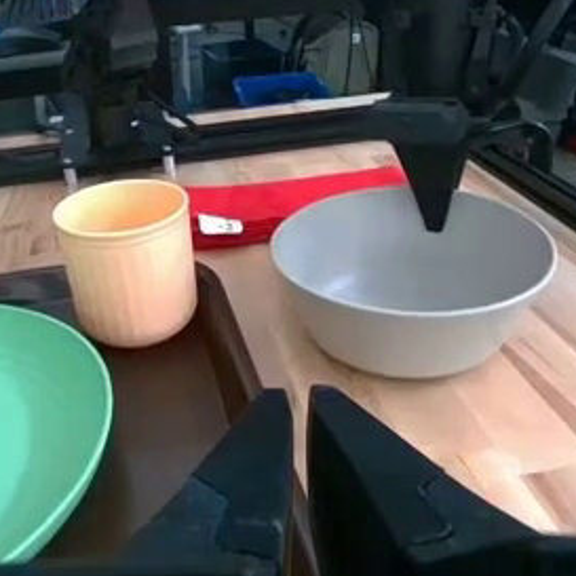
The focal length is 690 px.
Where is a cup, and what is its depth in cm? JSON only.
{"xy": [119, 264], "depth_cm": 41.0}
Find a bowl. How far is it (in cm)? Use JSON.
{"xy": [475, 271], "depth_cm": 48.1}
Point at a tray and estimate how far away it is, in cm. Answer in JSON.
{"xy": [184, 380], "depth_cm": 42.1}
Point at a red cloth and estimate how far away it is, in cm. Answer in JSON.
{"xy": [260, 203], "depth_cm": 63.7}
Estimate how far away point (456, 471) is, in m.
0.35
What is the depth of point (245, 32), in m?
3.52
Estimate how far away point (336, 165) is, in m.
0.73
